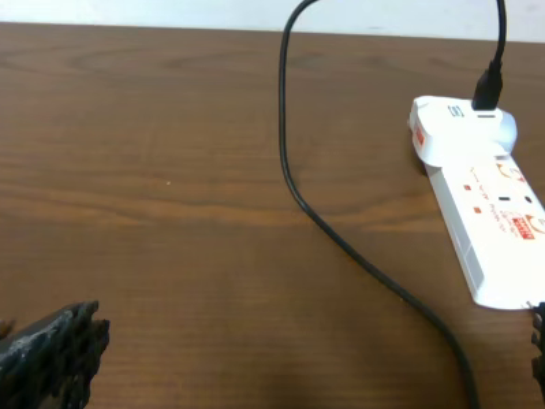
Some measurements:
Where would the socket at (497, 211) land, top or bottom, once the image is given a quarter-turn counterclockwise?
top
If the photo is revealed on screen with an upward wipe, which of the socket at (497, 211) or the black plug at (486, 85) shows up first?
the socket
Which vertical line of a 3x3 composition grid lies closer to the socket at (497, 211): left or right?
right
